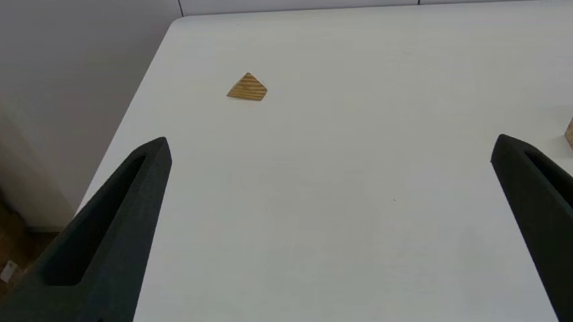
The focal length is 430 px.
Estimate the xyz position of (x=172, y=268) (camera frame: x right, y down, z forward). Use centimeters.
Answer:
(-9.8, 9.4, 37.6)

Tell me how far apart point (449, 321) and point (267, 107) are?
1.063 ft

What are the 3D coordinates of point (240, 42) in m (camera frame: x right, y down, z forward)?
(-0.069, -0.180, 0.660)

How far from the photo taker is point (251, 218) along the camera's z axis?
1.345ft

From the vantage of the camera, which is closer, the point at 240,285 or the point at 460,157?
the point at 240,285

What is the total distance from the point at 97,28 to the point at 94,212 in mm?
787

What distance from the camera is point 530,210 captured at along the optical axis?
0.337 ft

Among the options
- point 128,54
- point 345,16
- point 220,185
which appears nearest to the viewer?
point 220,185

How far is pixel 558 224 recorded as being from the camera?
0.09m

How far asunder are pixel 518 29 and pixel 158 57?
54.3cm

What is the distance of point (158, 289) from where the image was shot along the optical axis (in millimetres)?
363

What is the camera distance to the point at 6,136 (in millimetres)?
1050

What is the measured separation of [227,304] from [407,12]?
1.827ft

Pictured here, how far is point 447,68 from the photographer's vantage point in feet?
1.87

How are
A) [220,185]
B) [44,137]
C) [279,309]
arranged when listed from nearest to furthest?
1. [279,309]
2. [220,185]
3. [44,137]

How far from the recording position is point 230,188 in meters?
0.44

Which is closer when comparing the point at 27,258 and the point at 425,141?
the point at 425,141

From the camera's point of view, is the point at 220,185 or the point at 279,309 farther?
the point at 220,185

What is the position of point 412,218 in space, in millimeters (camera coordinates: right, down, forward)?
(118, 53, 394)

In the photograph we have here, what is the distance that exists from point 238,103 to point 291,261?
246 mm

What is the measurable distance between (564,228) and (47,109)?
3.309 feet

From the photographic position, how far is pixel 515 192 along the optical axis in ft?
0.36

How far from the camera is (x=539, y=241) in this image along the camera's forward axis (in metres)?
0.10
